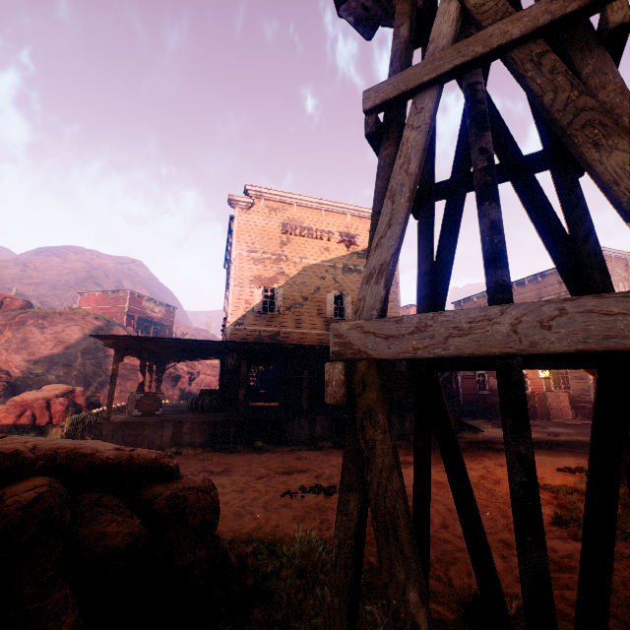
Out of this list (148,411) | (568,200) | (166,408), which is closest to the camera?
(568,200)

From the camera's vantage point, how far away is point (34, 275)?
69.1m

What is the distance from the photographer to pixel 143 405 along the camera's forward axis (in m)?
12.2

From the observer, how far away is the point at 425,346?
1.28 metres

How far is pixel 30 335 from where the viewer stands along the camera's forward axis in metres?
23.3

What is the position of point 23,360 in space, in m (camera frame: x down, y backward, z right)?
(3.10, -21.34, -19.78)

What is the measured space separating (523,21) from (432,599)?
4689 millimetres

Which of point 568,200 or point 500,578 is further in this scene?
point 500,578

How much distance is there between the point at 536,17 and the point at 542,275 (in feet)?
97.5

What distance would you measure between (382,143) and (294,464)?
875 cm

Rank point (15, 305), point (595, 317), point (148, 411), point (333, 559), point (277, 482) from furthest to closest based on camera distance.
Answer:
1. point (15, 305)
2. point (148, 411)
3. point (277, 482)
4. point (333, 559)
5. point (595, 317)

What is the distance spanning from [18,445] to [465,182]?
12.5ft

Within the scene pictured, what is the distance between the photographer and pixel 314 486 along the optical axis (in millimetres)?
6750

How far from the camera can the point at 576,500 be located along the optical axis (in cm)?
608

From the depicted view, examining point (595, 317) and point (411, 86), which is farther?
point (411, 86)

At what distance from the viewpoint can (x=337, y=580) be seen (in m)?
1.27

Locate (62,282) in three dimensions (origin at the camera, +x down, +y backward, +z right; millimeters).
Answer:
(-7308, -69812, -55959)

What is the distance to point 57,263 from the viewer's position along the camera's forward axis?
242 ft

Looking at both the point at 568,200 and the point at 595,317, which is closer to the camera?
the point at 595,317

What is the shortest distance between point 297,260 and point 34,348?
2038 centimetres

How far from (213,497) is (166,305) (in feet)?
168

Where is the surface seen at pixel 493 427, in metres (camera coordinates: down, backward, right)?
(6.03, -16.86, 9.56)

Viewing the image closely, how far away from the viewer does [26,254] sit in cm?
7850
